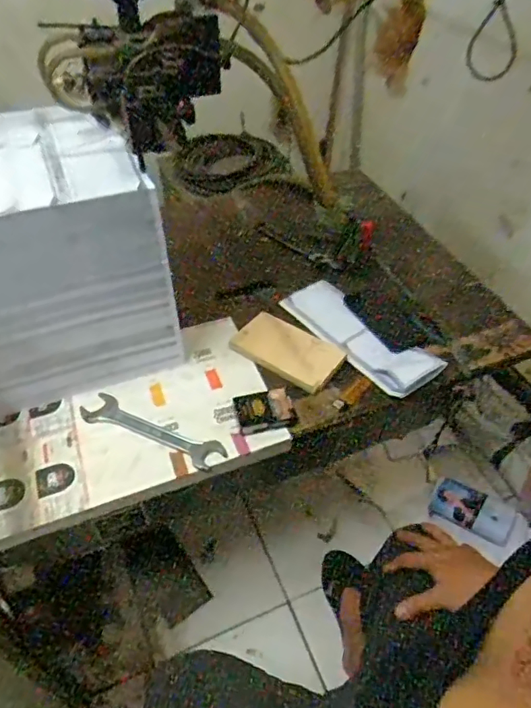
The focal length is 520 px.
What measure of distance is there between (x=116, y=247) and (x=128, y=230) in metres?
0.032

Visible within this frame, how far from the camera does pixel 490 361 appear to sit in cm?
84.7

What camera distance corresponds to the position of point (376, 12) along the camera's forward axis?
877 mm

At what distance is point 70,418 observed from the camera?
808mm

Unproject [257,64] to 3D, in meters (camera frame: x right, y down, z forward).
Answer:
(-0.011, -0.433, 0.789)

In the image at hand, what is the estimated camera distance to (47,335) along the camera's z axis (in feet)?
2.469

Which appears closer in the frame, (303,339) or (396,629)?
(396,629)

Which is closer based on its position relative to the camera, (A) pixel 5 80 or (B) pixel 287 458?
(B) pixel 287 458

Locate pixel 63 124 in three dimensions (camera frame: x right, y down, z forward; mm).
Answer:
(-276, -314, 730)

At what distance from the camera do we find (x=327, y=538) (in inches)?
46.12

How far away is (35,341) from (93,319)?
0.275 feet

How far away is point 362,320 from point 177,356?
322 mm

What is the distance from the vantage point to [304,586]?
1120 millimetres

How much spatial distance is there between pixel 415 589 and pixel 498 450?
681 millimetres

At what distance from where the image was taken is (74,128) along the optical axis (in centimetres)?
72.5

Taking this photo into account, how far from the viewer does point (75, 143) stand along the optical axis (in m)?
0.699

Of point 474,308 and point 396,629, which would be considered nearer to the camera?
point 396,629

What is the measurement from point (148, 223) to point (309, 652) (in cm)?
89.3

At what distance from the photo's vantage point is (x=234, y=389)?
83.6 cm

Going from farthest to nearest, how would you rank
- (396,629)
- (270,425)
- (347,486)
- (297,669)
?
(347,486) > (297,669) > (270,425) > (396,629)

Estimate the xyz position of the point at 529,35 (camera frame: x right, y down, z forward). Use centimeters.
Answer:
(43.0, -51.8, 84.2)

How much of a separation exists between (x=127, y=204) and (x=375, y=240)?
0.514 metres

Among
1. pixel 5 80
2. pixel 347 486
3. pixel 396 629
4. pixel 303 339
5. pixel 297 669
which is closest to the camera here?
pixel 396 629
